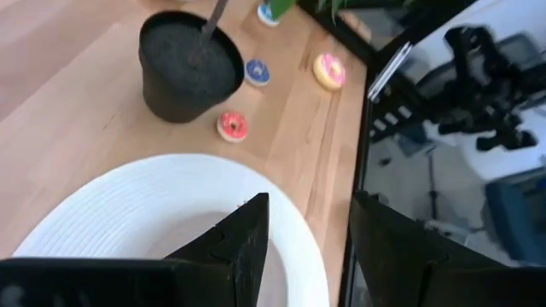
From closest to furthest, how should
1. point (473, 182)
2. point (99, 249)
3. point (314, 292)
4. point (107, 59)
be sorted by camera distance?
1. point (99, 249)
2. point (107, 59)
3. point (314, 292)
4. point (473, 182)

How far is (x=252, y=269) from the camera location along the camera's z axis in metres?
0.077

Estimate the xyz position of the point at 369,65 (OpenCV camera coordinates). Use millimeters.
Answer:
(256, -248, 746)

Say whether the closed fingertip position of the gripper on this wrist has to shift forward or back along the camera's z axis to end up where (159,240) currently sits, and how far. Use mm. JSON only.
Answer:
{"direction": "forward", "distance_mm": 197}

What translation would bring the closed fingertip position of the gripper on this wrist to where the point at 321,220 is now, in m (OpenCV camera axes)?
(0.066, 0.087, 0.349)

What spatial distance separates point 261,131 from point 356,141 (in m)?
0.245

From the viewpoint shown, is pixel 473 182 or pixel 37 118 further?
pixel 473 182

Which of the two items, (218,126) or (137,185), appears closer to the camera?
(137,185)

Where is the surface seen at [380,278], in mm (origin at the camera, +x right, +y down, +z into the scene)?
(26, 30, 68)

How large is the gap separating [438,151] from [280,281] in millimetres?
2697

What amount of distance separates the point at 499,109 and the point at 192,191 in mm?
678

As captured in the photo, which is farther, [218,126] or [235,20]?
[235,20]

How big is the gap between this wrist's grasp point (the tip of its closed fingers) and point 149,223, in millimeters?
256

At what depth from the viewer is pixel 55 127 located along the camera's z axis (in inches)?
11.45

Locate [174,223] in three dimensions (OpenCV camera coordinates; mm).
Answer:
(-118, 79, 322)

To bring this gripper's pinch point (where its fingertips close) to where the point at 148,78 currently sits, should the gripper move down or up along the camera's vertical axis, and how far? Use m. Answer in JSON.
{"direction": "up", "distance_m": 0.104}

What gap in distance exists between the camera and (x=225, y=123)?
39.7cm

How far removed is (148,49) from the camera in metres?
0.289

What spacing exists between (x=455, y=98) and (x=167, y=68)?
70.3 centimetres

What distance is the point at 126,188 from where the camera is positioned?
308 mm

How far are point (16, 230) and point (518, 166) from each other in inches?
109.90

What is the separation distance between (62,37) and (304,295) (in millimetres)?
451

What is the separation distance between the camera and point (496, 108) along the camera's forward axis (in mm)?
615

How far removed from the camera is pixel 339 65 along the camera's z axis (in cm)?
61.5

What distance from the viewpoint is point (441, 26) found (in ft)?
2.033

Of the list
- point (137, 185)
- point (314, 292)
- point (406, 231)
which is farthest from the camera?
point (314, 292)

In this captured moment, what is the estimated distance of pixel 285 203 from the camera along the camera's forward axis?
1.390ft
